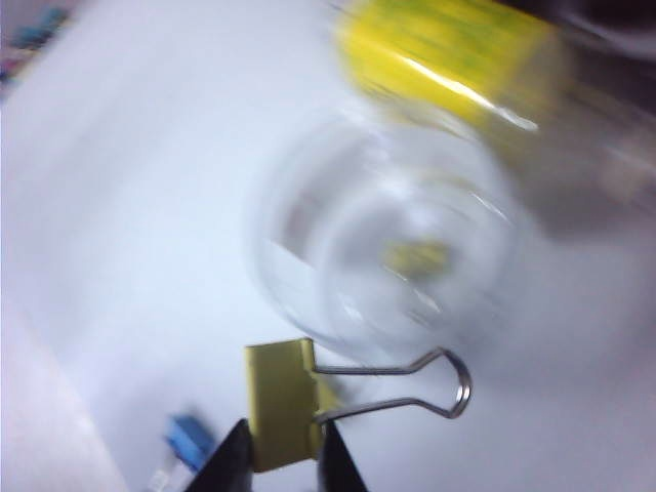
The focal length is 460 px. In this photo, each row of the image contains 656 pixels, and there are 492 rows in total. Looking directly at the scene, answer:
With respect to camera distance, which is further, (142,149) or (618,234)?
(142,149)

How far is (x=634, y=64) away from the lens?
21.4 cm

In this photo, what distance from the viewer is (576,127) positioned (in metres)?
0.217

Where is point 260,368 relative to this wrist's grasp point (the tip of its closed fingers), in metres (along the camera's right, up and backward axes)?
(-0.007, 0.009, -0.009)

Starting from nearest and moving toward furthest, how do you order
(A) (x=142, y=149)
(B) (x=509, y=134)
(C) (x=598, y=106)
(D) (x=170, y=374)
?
1. (B) (x=509, y=134)
2. (C) (x=598, y=106)
3. (D) (x=170, y=374)
4. (A) (x=142, y=149)

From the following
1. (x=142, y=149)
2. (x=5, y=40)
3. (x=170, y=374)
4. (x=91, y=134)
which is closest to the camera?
(x=170, y=374)

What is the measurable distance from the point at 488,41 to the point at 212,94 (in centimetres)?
20.7

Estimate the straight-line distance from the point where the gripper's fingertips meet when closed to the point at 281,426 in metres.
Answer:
0.006

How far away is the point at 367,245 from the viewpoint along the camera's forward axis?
9.36 inches

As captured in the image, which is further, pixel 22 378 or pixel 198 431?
pixel 22 378

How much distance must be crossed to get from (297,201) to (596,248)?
152 millimetres

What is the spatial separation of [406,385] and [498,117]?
0.120 m

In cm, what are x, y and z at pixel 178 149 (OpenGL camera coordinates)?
(-10.7, 6.6, -32.4)

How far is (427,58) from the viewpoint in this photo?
0.642 feet

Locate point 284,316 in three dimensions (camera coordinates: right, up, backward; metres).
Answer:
(-0.026, -0.038, -0.245)

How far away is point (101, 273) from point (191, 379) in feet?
0.355

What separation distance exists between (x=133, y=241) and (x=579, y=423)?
269mm

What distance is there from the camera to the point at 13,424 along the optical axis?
288 millimetres

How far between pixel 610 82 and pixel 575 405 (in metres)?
0.146

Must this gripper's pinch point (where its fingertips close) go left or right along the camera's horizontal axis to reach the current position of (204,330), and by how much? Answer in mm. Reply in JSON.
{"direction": "left", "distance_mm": 63}

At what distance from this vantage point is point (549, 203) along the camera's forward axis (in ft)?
0.698

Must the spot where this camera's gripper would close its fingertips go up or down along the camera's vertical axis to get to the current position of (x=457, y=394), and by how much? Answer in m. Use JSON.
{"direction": "down", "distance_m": 0.027}

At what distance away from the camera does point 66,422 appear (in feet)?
0.896

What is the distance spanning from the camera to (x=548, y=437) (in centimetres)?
18.1

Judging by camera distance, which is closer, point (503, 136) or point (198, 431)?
point (503, 136)

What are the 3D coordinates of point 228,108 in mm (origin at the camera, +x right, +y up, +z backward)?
(-72, 93, -319)

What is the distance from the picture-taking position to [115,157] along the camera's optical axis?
0.347 meters
